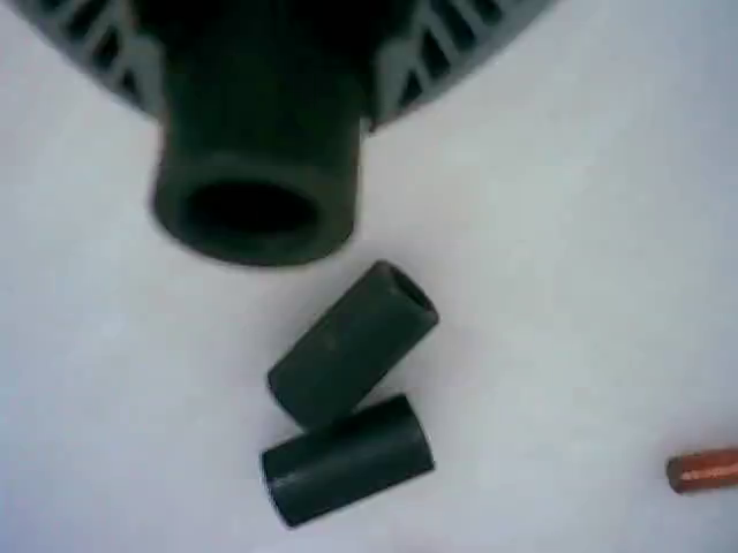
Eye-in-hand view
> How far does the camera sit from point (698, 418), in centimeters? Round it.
about 20 centimeters
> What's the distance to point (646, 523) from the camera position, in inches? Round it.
about 7 inches
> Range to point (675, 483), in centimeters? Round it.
about 19 centimeters
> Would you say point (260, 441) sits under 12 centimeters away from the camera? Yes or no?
no
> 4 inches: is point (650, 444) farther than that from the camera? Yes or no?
yes
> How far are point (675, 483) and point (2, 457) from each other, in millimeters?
about 286 millimeters
